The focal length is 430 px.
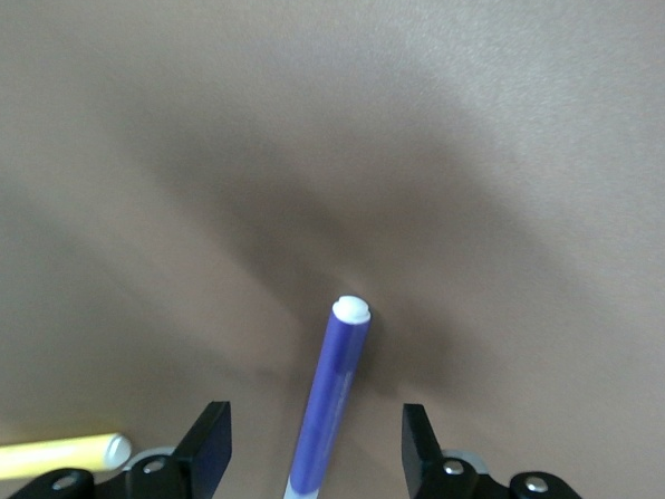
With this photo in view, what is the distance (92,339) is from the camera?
0.200 m

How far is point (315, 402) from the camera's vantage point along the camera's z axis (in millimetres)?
179

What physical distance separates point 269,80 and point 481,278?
0.104 meters

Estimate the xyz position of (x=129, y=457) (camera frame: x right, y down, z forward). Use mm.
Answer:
(-103, 106, 218)

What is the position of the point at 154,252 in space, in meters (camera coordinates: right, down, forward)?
(-0.074, 0.001, 0.181)

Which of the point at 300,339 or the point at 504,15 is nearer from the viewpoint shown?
the point at 504,15

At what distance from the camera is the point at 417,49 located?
141 millimetres

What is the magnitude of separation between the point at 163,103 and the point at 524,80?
12.6 cm

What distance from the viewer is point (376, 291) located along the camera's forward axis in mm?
168

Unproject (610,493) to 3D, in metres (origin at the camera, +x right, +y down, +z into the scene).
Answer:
(0.117, 0.103, 0.175)

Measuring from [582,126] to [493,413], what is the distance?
4.50 inches

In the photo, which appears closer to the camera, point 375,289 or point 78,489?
point 78,489

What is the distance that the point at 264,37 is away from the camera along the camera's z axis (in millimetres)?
148

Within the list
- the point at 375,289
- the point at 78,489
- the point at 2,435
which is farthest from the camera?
the point at 2,435

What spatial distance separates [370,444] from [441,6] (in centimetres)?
17.3

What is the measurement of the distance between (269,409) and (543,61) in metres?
0.172

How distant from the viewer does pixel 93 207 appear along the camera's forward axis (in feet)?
0.589

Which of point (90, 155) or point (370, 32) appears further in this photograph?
point (90, 155)

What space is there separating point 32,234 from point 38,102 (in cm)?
5.7

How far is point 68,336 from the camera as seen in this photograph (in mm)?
203

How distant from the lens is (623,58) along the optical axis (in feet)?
0.429

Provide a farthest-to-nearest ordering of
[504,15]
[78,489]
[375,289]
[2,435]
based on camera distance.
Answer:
[2,435], [375,289], [504,15], [78,489]

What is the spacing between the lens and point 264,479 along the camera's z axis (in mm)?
207
